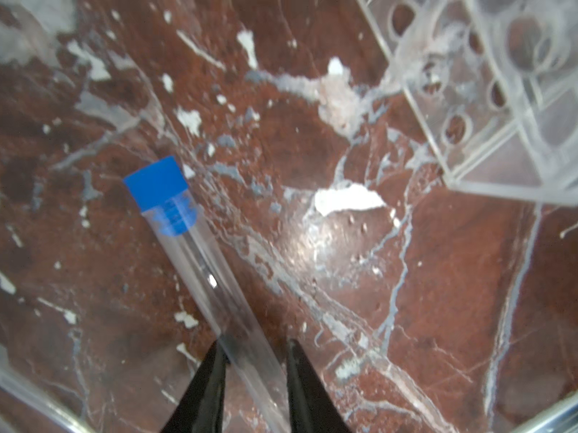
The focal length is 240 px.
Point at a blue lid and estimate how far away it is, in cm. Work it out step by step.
Position in the image: (154, 184)
Edges: (132, 195), (181, 172)
Size in pixels = sqrt((181 - 132)**2 + (195 - 172)**2) = 54 px
True size ~ 1.7 cm
Distance = focal length * true size / size in pixels = 240 * 1.7 / 54 = 7.6 cm
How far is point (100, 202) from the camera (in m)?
0.081
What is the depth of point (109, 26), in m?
0.072
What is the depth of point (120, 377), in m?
0.095
